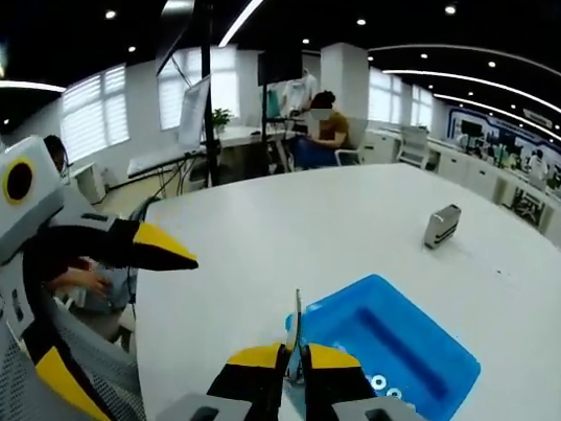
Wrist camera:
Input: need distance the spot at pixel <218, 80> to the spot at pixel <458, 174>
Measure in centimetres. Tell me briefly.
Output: The distance is about 406 centimeters.
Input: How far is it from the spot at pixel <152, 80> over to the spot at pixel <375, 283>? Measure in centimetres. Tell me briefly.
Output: My estimate is 444 centimeters.
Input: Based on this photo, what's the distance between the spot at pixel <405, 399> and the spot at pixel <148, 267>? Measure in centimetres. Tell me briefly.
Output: I get 25 centimeters.
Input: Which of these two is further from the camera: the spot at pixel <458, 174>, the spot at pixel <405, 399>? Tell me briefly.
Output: The spot at pixel <458, 174> is farther.
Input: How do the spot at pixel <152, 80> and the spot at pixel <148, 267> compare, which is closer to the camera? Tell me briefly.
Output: The spot at pixel <148, 267>, by the look of it.
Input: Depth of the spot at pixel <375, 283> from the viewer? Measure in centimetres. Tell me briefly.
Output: Around 22 centimeters.
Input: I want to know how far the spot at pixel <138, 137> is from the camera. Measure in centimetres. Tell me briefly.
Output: Roughly 328 centimeters.
